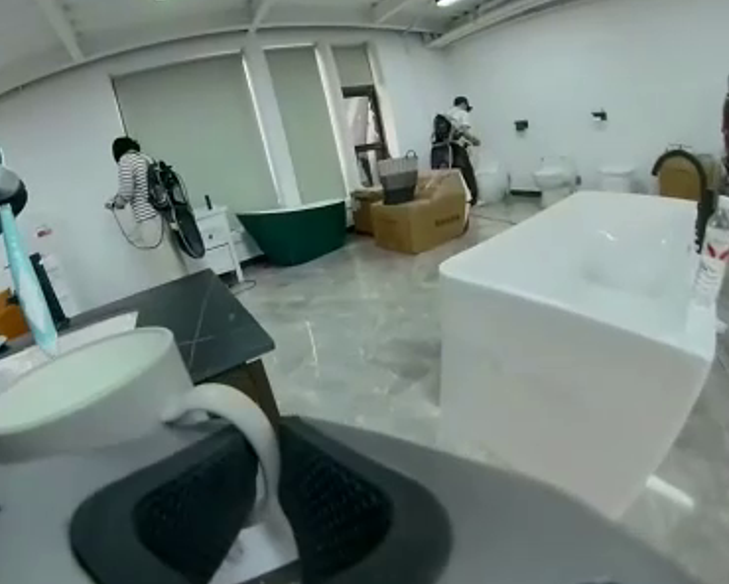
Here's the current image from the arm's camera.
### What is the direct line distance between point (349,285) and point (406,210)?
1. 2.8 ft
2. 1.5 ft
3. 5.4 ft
1.

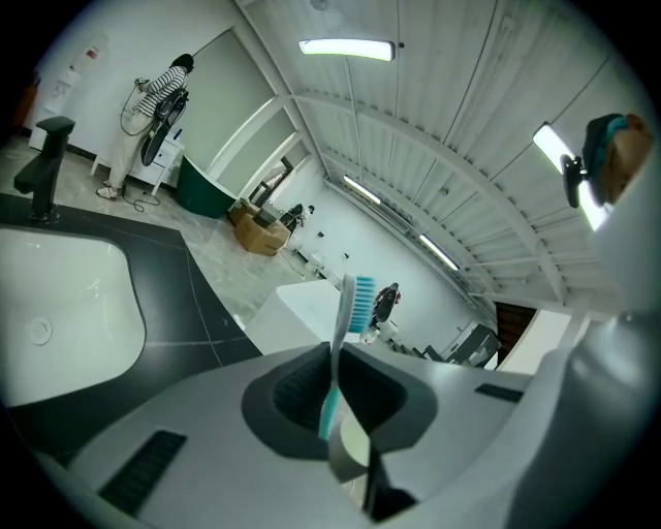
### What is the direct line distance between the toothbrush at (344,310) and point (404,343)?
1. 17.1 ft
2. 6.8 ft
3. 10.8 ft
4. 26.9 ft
1.

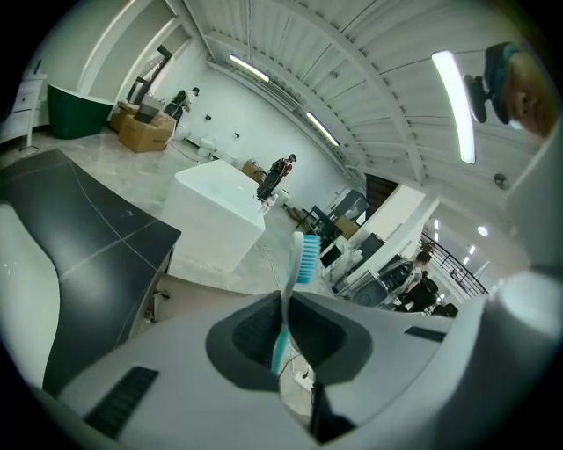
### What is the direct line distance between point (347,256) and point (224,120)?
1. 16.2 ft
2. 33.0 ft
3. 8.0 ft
1.

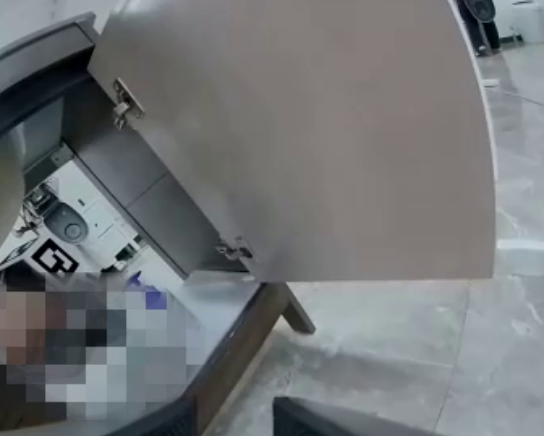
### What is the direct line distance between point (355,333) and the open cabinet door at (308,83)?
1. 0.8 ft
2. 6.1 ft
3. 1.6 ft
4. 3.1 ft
3.

